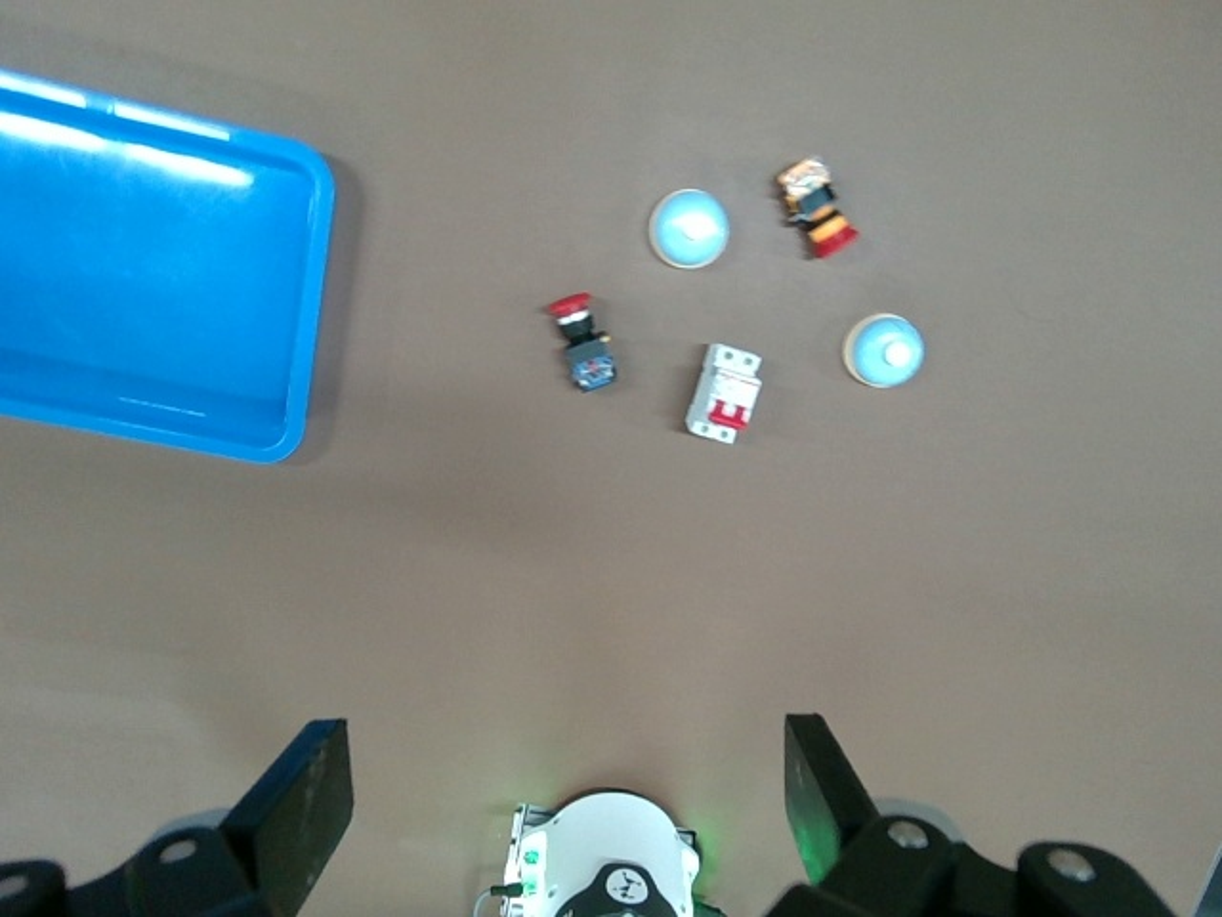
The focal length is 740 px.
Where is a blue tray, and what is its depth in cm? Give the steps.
Position in the image: (163, 234)
Edges: (118, 434), (178, 115)
Size in the image = √((178 − 118)² + (434 − 115)²) = 325 px
True size ≈ 26.2 cm
Distance from the camera = focal length × true size ÷ size in the image = 740 × 26.2 ÷ 325 = 59.7 cm
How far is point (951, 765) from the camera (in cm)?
76.8
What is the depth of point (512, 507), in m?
0.679
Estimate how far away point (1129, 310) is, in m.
0.661
